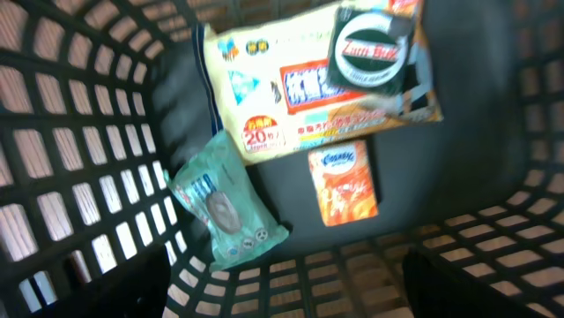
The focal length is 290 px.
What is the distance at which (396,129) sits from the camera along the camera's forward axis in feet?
0.95

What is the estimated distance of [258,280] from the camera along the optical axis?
0.27m

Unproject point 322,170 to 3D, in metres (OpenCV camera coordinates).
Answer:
(0.037, 0.010, 0.276)

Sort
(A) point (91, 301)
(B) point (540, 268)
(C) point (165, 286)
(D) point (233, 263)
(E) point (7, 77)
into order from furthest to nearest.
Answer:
(D) point (233, 263), (B) point (540, 268), (E) point (7, 77), (C) point (165, 286), (A) point (91, 301)

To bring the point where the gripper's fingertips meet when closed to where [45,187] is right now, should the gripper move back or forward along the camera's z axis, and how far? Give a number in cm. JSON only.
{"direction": "forward", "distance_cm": 6.0}

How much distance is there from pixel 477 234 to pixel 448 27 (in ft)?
0.65

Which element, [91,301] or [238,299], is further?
[238,299]

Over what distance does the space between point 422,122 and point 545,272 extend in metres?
0.15

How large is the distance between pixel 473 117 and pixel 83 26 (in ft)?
1.12

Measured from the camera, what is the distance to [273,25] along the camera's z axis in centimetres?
24.1

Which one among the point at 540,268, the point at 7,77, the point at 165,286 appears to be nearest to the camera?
the point at 165,286

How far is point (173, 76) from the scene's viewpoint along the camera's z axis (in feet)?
0.91

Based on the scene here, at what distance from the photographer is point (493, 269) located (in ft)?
0.71

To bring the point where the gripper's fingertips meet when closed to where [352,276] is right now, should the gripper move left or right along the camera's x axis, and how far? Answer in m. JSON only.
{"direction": "right", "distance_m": 0.059}

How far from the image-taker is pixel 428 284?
74mm

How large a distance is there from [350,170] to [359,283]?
0.326 ft

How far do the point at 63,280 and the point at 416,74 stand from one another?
0.29 meters

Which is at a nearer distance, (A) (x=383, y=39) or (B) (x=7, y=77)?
(B) (x=7, y=77)

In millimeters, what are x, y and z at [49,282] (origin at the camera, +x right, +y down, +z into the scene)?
(-121, 63, 147)

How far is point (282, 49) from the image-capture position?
0.798ft

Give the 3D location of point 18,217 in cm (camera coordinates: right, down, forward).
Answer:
(-13.1, 2.8, 13.9)

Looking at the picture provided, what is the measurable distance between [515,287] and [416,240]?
8.4 cm

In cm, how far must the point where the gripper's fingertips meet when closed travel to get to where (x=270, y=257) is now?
20.7

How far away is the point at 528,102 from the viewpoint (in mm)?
275

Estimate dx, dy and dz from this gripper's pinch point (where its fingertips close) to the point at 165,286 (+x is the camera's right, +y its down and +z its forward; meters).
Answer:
(-0.039, 0.009, 0.001)

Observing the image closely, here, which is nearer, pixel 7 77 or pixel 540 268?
pixel 7 77

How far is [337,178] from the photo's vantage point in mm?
275
